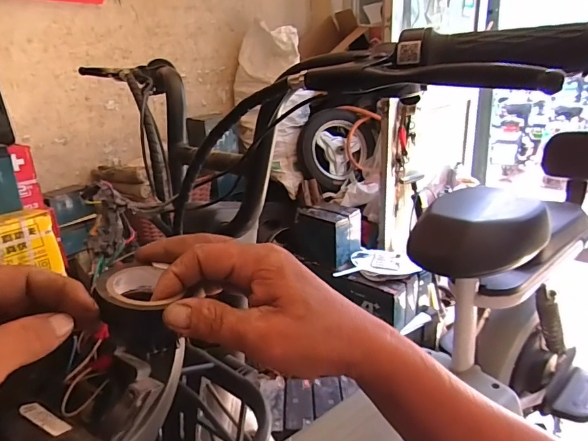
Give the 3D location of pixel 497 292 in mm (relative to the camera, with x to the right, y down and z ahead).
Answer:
(419, 148, 847)

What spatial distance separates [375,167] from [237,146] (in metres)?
0.617

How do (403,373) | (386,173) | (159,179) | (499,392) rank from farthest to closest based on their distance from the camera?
1. (386,173)
2. (499,392)
3. (159,179)
4. (403,373)

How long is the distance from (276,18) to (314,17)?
1.193 feet

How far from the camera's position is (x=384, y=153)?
1.531 m

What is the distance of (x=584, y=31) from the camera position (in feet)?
0.869

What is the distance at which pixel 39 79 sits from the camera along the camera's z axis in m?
1.290

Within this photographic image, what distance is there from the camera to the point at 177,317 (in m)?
0.253

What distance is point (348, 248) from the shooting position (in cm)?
144.9

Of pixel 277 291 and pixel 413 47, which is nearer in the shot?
pixel 277 291

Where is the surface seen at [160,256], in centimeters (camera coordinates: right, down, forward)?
(-10.1, 2.8, 30.4)

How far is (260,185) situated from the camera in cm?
39.6

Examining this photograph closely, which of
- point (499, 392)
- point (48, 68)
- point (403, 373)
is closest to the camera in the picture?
point (403, 373)

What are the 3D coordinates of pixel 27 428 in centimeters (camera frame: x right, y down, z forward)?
(-15.1, 11.8, 22.6)

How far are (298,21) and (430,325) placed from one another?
1766mm

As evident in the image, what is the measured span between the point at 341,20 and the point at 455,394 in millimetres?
2249

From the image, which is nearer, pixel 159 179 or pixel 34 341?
pixel 34 341

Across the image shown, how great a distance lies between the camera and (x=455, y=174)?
1.886 meters

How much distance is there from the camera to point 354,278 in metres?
1.357

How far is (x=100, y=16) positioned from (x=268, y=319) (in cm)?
156.9

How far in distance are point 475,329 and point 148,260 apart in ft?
2.616

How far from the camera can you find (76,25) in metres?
1.364
